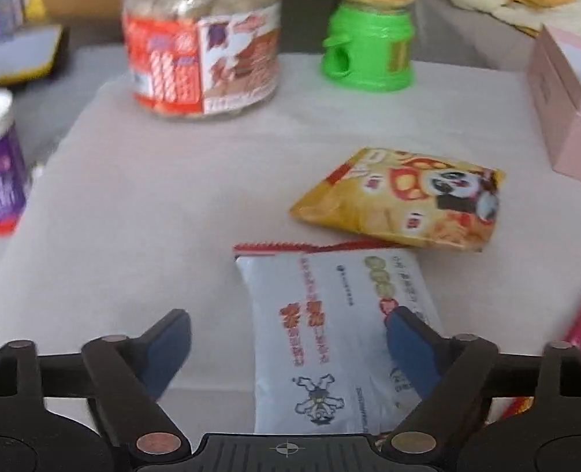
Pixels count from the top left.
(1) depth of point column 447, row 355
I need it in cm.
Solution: 9.6
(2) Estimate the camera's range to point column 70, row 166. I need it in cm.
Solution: 26.0
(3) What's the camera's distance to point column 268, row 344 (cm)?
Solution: 15.7
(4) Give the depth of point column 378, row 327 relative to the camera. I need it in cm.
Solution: 16.4
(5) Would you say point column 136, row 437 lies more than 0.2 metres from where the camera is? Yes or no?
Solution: No
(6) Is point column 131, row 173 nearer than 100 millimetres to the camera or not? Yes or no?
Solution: No
